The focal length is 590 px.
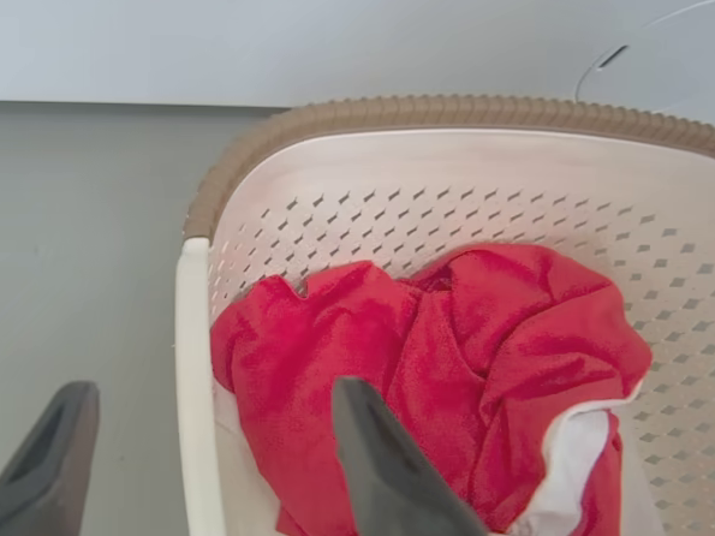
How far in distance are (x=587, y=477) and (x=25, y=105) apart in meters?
0.36

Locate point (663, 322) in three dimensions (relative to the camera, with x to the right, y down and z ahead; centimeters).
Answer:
(15.8, 3.0, 34.6)

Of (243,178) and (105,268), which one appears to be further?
(105,268)

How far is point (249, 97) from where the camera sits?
0.35 meters

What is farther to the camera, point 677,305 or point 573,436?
point 677,305

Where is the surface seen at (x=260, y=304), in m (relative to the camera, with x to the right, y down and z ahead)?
(-0.052, 0.019, 0.312)

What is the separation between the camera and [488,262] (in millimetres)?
329

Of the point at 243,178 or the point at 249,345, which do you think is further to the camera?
the point at 249,345

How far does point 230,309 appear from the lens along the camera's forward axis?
0.31 m

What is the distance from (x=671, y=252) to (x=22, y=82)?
0.35 m

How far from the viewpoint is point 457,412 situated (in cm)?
29.8

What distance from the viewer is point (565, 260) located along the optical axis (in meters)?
0.34

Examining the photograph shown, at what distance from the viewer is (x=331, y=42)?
32.0cm

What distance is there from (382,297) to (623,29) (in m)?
0.19

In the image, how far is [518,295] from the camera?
31.7cm

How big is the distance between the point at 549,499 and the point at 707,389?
12.4cm

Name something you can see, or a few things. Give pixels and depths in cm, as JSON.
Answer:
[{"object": "white handle bar", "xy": [192, 423], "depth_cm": 16.2}]

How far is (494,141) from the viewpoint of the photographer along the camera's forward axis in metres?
0.26
